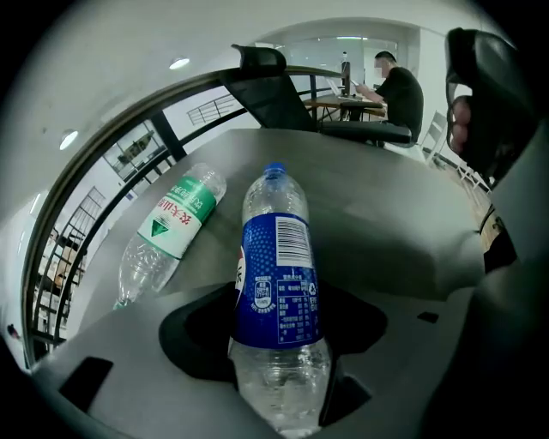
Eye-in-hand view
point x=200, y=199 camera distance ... 151 millimeters.
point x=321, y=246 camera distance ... 133 millimeters.
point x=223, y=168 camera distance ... 273 millimeters.
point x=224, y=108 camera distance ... 3930 millimeters.
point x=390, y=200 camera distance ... 150 millimeters.
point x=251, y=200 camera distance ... 109 millimeters.
